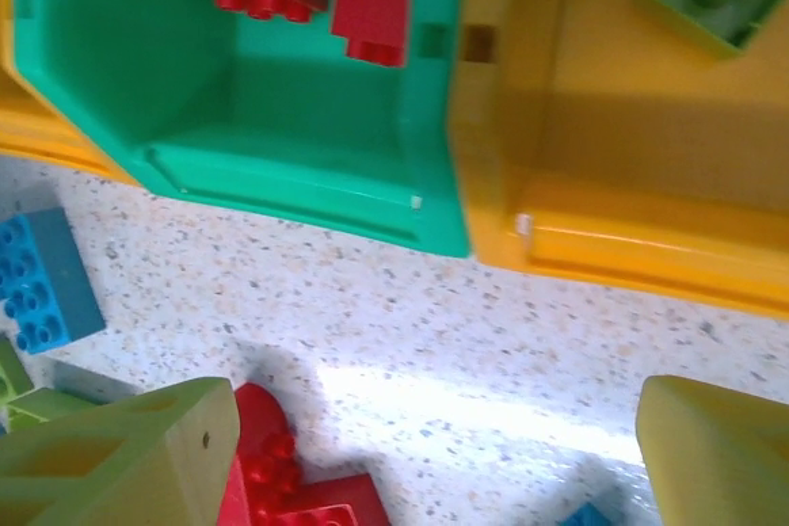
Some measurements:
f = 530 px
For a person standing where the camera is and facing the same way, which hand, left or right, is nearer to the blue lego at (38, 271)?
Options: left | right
left
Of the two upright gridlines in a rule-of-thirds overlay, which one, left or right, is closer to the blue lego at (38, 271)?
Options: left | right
left
